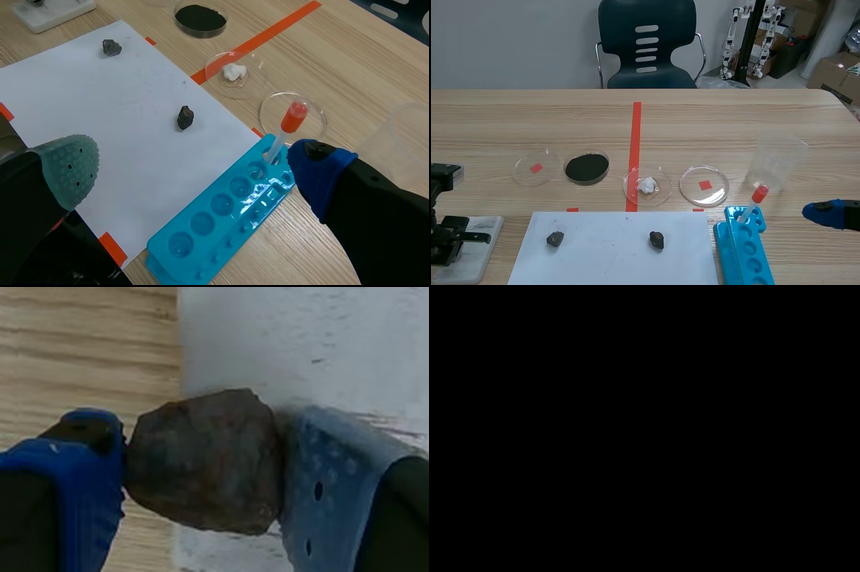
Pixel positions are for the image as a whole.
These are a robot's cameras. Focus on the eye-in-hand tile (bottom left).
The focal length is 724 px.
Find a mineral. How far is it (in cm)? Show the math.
Position in the image: (208, 459)
Edges: (123, 462), (283, 462)
Span in pixels = 283 − 123 = 160 px
Actual span ≈ 3.0 cm
Distance = focal length × actual span / span in pixels = 724 × 3.0 / 160 = 13.6 cm
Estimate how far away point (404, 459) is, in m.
0.111
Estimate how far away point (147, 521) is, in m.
0.147
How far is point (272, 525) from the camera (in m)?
0.137
